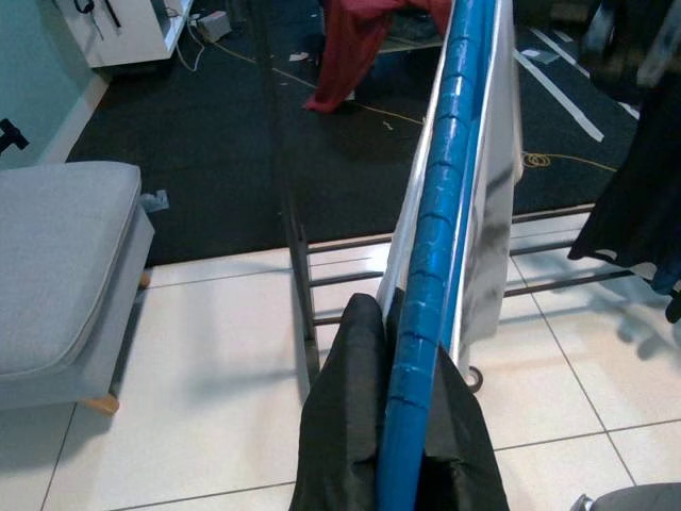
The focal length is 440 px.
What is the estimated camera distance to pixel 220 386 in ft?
3.05

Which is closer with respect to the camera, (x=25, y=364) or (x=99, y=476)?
(x=25, y=364)

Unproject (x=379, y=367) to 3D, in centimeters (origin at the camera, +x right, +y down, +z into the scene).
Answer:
(0.6, 1.9, 7.3)

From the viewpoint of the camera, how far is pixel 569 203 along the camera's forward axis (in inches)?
49.28

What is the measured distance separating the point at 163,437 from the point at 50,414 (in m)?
0.27

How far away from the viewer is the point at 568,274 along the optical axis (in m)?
1.14

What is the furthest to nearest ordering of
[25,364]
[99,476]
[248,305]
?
[248,305], [99,476], [25,364]

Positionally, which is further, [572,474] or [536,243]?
[536,243]

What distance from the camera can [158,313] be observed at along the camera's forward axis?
3.490ft

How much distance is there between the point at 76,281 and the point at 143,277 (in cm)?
41.1

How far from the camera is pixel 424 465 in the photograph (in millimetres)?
61

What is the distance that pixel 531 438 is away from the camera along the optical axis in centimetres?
85.0

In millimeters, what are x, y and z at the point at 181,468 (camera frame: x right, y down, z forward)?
(-314, 412, 828)

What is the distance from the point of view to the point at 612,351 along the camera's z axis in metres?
0.96

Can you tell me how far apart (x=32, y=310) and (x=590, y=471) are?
1014 millimetres

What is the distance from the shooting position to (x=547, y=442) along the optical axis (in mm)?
839

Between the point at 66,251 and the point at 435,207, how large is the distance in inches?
33.69

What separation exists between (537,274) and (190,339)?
35.77 inches

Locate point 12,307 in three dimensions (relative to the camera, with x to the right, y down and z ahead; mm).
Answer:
(-526, 80, 678)

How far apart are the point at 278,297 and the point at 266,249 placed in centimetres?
17.5

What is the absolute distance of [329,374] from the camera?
0.08 m

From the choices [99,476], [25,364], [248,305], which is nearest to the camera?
[25,364]

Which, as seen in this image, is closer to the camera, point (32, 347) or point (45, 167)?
point (32, 347)
